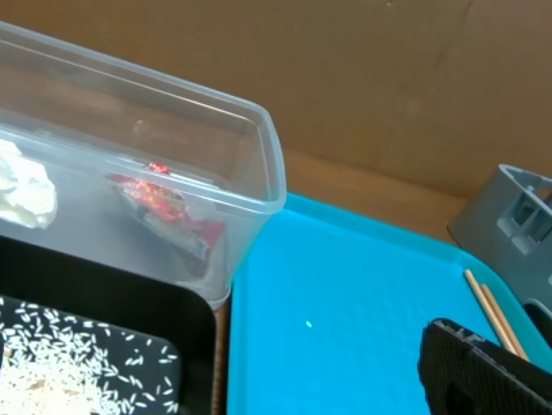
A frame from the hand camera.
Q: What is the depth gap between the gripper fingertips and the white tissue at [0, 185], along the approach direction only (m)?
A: 0.174
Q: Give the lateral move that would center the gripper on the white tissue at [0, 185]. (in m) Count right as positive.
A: -0.133
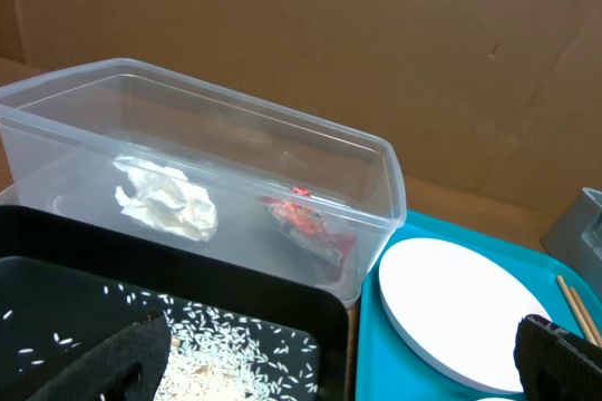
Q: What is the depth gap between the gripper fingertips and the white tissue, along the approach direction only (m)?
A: 0.174
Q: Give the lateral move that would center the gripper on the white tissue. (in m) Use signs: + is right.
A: -0.132
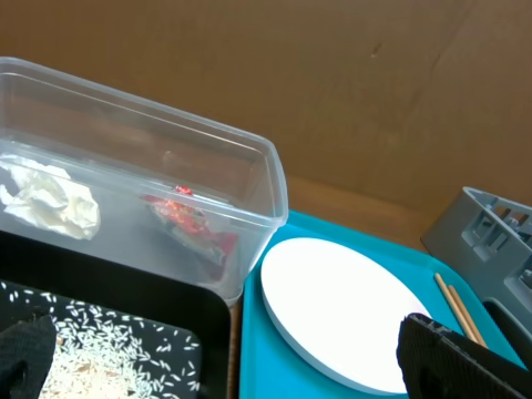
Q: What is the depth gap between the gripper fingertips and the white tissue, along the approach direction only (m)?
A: 0.173
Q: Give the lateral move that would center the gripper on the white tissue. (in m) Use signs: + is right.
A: -0.133
